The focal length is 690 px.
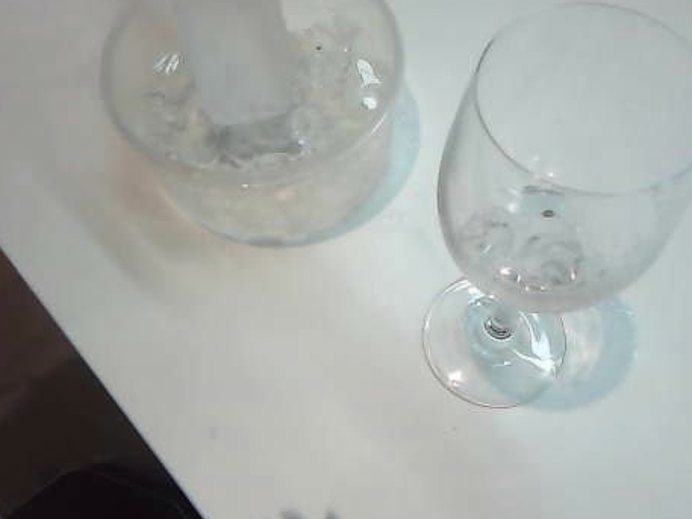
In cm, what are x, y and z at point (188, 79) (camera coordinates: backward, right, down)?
(-41.7, -9.3, -10.7)

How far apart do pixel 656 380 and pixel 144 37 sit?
33.3 cm

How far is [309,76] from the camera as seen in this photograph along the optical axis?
39.3 cm

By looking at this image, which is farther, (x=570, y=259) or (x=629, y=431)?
(x=629, y=431)

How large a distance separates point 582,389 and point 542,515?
0.07 meters

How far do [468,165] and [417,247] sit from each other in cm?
18.8

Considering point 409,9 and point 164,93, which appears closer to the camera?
point 164,93

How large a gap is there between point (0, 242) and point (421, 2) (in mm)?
308

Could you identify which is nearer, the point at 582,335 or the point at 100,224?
the point at 582,335

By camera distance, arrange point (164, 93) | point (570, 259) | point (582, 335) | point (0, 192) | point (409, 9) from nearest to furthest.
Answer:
point (570, 259) → point (582, 335) → point (164, 93) → point (0, 192) → point (409, 9)

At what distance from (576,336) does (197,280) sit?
0.21 m

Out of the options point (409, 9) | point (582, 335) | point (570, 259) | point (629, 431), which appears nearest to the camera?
point (570, 259)

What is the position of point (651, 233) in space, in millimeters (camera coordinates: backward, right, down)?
(-185, 83, -7)

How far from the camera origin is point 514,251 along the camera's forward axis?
20.5 cm

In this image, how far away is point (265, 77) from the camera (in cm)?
39.3

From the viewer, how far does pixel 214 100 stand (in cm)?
41.5

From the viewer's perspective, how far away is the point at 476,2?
0.47 metres

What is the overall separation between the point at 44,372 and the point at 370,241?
0.20m

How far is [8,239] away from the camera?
0.41 meters

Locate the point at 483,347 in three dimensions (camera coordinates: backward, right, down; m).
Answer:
(-0.361, 0.073, 0.047)

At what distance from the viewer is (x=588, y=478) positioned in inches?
13.06

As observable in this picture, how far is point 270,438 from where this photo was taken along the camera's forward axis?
352mm

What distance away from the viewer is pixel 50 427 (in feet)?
1.33
